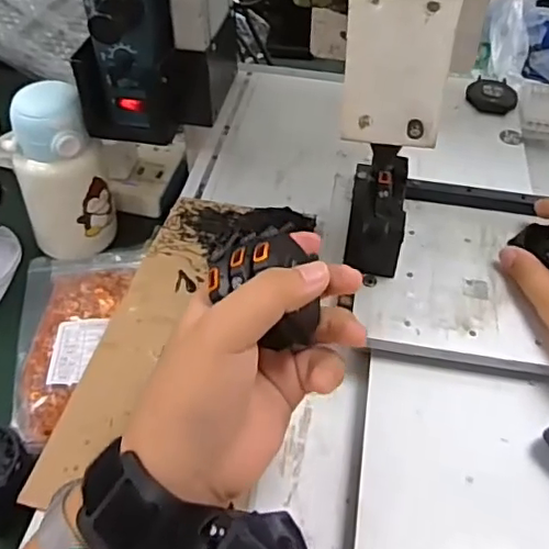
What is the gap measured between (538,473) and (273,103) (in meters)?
0.41

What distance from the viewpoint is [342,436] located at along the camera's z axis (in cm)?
38.4

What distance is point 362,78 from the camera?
0.31 m

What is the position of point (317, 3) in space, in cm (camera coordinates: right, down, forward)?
(2.4, -15.1, 32.4)

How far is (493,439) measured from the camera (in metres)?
0.36

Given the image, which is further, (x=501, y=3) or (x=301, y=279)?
(x=501, y=3)

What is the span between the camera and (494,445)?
1.164 feet

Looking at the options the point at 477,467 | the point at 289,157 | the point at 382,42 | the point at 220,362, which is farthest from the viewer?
the point at 289,157

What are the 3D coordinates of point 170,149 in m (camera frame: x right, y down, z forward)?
(-0.121, -0.152, 0.729)

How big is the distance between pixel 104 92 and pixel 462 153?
32.2cm

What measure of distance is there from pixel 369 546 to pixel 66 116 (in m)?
0.42

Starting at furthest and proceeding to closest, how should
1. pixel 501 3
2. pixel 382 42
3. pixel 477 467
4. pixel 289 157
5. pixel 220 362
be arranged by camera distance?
pixel 501 3, pixel 289 157, pixel 477 467, pixel 382 42, pixel 220 362

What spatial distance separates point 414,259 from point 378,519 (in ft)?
0.54

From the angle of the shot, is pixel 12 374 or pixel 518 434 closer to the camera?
pixel 518 434

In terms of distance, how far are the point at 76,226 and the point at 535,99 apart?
0.47m

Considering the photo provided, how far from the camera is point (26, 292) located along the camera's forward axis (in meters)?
0.64

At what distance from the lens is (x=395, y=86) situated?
1.010 feet

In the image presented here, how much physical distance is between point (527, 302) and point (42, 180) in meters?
0.45

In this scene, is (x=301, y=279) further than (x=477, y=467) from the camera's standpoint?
No

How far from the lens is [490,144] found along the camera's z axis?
0.53m

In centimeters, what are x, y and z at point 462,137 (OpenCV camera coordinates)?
(17.0, -12.5, 53.4)

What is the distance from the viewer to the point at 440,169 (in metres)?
0.51

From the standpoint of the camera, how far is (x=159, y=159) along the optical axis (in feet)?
2.36
